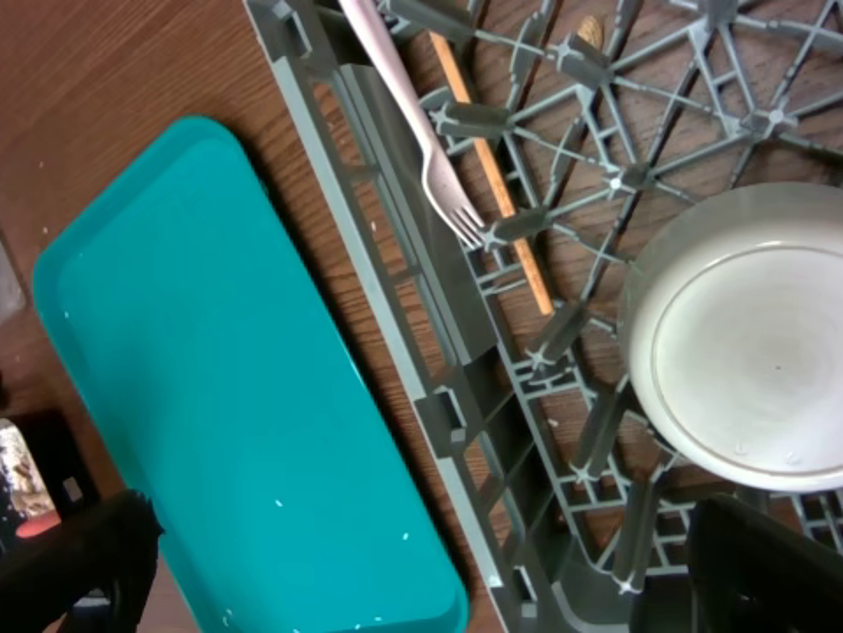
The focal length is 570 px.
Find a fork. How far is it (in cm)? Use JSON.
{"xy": [445, 190], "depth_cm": 30.4}
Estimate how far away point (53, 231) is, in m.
0.508
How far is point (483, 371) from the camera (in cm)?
30.8
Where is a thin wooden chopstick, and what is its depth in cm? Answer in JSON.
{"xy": [445, 51], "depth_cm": 27.9}
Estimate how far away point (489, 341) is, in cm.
31.2
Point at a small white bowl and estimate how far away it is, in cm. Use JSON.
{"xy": [791, 331], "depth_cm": 18.7}
